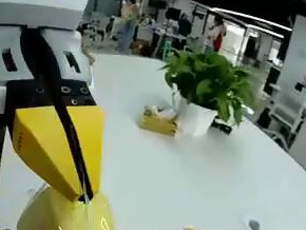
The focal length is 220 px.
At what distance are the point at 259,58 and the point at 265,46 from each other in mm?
390

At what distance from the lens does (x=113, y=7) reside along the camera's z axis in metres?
5.732

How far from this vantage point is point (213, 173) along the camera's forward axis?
0.671 meters

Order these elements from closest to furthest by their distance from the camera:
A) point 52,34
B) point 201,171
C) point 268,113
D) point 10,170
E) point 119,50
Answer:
point 52,34, point 10,170, point 201,171, point 268,113, point 119,50

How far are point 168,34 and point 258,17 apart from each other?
8.877 ft

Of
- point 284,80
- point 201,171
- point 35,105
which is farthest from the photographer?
point 284,80

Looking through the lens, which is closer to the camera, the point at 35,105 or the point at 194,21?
the point at 35,105

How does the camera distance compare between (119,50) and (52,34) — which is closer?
(52,34)

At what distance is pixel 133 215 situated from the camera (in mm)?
449

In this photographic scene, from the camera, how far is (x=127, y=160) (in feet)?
2.021

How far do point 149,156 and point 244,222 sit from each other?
1.117 ft

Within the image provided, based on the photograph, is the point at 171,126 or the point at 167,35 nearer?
the point at 171,126

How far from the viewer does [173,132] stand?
2.622 ft

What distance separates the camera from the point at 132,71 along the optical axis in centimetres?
150.7

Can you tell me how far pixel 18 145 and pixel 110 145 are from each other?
0.570 m

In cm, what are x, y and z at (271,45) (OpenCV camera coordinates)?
(327.3, -185.3, 517.9)

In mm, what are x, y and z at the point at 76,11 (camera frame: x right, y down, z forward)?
(-54, -82, 151)

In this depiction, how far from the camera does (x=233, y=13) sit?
5.738 meters

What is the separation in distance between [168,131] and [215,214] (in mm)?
360

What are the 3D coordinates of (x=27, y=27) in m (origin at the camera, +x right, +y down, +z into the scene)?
(-0.088, -0.068, 0.137)

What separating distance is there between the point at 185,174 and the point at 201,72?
1.113 feet

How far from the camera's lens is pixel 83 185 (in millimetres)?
94

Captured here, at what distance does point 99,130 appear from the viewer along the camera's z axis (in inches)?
4.62
